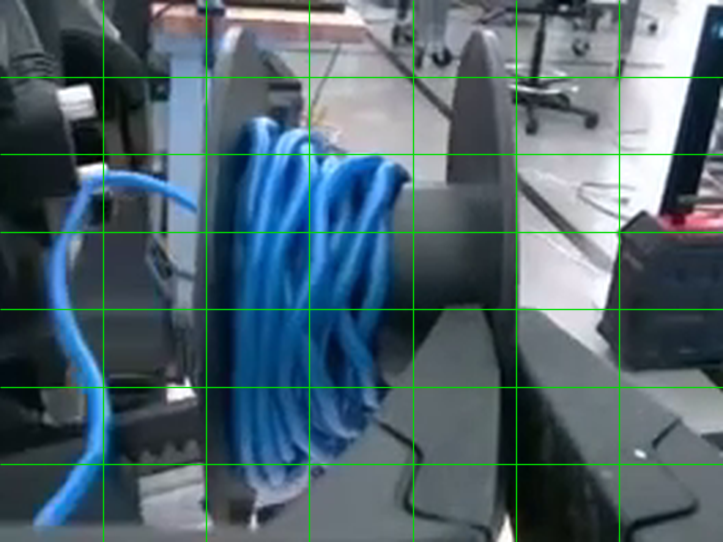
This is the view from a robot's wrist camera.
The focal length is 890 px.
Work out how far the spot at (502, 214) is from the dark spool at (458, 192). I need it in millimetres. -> 14
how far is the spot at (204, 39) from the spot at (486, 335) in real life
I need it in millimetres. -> 1831
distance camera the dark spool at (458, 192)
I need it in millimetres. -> 120
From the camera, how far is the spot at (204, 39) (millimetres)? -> 1824
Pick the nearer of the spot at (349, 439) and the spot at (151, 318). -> spot at (349, 439)
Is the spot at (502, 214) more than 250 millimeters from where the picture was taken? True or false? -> false
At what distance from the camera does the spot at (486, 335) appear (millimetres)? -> 93
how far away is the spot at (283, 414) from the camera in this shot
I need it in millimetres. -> 119
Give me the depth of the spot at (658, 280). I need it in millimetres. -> 2106
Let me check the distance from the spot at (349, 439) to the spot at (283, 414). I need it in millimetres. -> 9
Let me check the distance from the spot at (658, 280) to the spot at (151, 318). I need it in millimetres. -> 1769
